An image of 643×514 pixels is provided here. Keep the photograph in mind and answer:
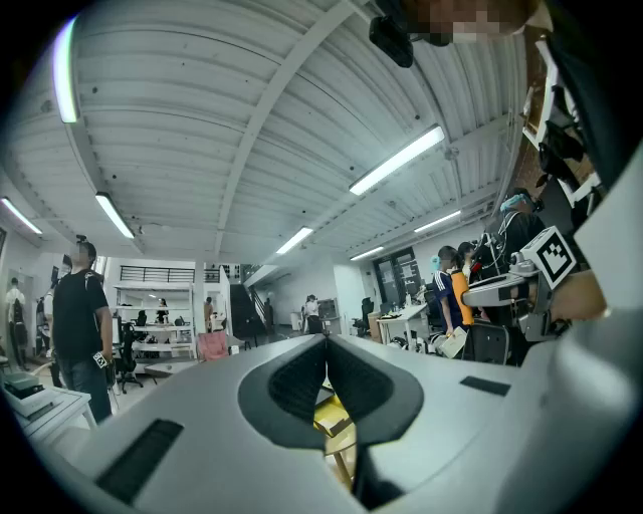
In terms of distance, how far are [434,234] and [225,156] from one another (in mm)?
5856

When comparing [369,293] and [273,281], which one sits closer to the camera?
[369,293]

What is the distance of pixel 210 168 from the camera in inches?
55.82

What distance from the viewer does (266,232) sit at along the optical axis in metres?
3.22

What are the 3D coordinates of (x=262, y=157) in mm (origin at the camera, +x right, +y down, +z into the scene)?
(-721, -1181, 1495)

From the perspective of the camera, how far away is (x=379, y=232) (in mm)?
4292

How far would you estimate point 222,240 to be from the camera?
3.17 m

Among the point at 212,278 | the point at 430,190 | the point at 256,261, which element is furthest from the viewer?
the point at 212,278

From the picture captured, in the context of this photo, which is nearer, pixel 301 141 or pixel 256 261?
pixel 301 141

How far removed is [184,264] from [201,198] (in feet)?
24.61

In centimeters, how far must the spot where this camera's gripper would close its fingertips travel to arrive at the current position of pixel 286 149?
192.5

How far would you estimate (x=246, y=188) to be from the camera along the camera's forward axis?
188.6 cm

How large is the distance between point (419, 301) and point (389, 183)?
2.67 metres

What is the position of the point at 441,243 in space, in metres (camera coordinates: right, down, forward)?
(4.070, -0.551, 4.573)

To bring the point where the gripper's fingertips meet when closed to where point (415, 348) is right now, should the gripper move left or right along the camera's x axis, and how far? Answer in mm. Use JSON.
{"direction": "right", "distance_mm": 1262}

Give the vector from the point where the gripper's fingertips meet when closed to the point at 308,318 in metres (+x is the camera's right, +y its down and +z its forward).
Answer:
(-0.504, 1.774, 4.352)

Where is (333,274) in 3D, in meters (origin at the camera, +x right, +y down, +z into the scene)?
(0.247, 0.489, 4.764)

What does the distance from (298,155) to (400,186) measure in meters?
1.69

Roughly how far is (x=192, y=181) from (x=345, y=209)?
253.8 cm

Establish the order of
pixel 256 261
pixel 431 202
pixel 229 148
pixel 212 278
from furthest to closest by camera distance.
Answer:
1. pixel 212 278
2. pixel 256 261
3. pixel 431 202
4. pixel 229 148

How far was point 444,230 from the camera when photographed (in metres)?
4.32

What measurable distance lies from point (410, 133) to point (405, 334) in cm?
353.8

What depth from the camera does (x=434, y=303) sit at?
272.3 cm

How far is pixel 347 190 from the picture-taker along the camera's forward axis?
233.9 centimetres

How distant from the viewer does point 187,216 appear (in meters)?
2.07

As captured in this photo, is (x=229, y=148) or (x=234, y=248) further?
(x=234, y=248)

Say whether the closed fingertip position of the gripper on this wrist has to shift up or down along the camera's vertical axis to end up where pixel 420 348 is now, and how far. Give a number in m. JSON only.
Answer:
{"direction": "down", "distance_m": 1.178}
